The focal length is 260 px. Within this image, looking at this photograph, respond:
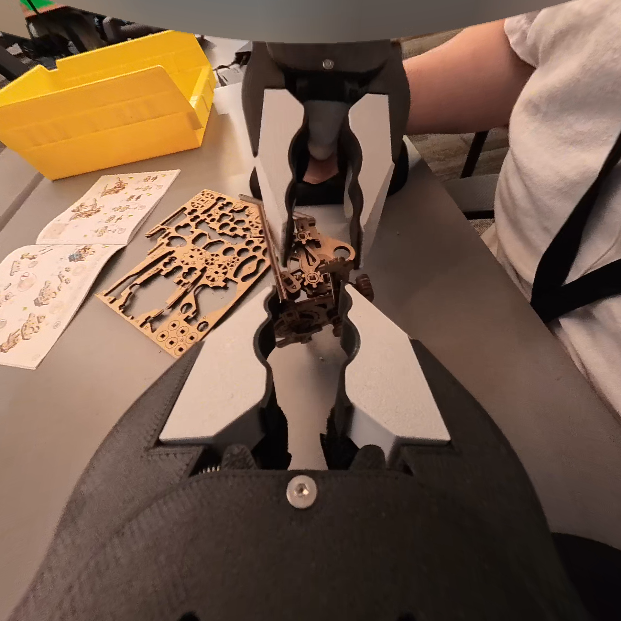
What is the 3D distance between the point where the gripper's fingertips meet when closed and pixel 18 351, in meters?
0.288

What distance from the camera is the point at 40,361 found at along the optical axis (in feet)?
0.760

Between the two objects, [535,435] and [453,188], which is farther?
[453,188]

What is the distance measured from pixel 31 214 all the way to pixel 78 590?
53.9cm

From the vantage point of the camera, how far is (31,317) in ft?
0.857

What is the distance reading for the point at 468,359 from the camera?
17.6 cm

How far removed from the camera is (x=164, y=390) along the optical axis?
0.075m

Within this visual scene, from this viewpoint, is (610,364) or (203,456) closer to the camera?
(203,456)

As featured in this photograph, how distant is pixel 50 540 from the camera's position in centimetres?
15.7

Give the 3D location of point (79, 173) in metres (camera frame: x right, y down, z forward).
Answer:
(-0.379, -0.225, 0.426)

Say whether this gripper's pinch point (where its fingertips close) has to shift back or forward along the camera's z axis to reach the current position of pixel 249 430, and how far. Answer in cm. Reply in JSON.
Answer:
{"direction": "back", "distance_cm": 8.3}

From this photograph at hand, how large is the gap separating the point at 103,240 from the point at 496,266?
414mm

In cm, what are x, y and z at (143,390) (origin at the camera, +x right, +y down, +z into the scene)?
(-12.9, 6.2, 20.1)

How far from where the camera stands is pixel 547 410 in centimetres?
15.3

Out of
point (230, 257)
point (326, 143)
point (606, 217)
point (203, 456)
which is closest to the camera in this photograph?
point (203, 456)

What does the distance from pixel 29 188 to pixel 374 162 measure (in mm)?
588

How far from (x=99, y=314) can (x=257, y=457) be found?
0.695 feet

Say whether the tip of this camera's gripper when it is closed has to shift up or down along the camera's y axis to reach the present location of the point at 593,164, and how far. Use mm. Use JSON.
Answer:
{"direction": "up", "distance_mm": 62}

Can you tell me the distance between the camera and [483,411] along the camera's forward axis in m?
0.069

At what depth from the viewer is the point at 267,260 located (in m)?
0.254

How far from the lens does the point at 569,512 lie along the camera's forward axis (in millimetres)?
129

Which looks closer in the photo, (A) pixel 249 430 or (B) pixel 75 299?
(A) pixel 249 430

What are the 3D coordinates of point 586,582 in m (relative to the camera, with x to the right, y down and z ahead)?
(0.114, 0.112, 0.108)

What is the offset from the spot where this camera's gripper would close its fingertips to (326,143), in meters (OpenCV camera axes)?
(0.013, -0.111, 0.043)

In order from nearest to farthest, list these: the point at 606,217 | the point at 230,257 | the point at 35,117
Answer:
the point at 606,217
the point at 230,257
the point at 35,117

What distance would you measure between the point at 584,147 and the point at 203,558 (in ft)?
0.757

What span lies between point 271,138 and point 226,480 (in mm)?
166
